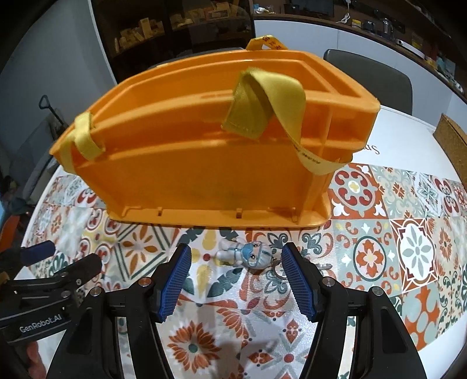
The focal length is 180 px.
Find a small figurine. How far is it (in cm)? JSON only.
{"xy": [255, 254], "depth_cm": 15.2}
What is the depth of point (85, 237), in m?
0.212
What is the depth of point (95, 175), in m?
0.137
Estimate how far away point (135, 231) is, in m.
0.209
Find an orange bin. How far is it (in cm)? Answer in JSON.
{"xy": [169, 166], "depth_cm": 12.7}
